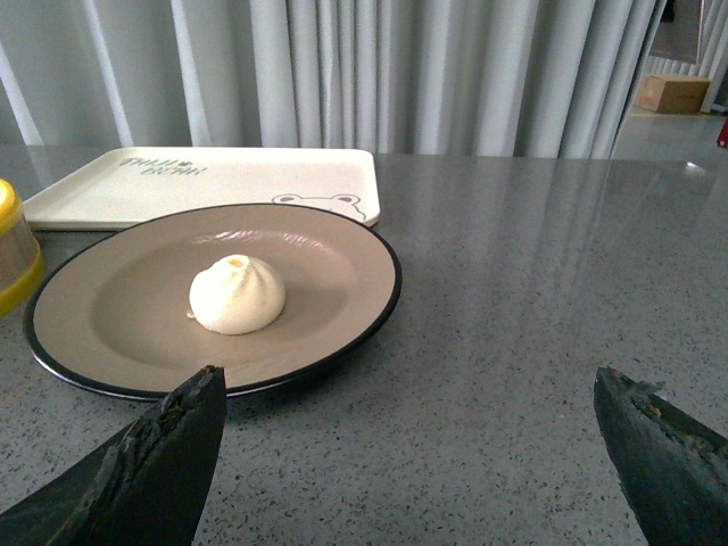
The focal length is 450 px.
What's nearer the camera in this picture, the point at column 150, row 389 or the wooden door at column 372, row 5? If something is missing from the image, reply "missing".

missing

What's the depth to the point at column 348, row 180 in cm?

Around 59.6 cm.

Does this frame include the tray?

Yes.

